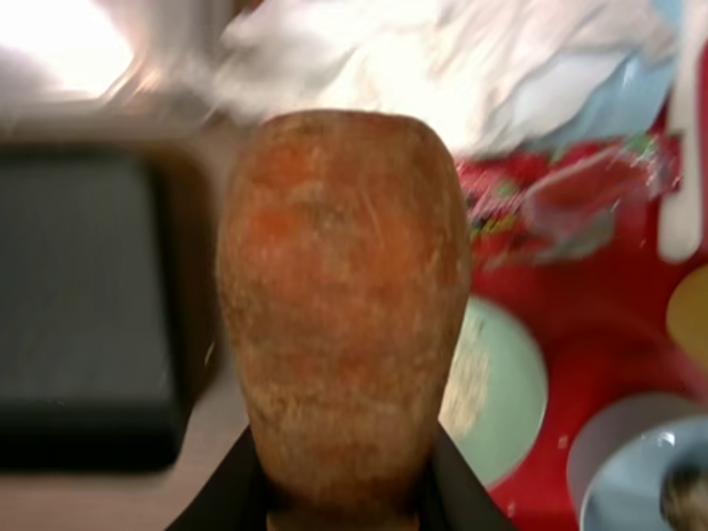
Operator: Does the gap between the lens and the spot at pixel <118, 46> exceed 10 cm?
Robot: Yep.
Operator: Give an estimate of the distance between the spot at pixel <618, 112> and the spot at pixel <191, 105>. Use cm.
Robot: 21.5
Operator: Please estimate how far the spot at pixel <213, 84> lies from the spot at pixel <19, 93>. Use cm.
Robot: 10.2
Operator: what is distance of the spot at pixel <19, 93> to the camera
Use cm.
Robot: 24.4
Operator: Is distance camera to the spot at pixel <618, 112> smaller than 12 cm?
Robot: Nope.
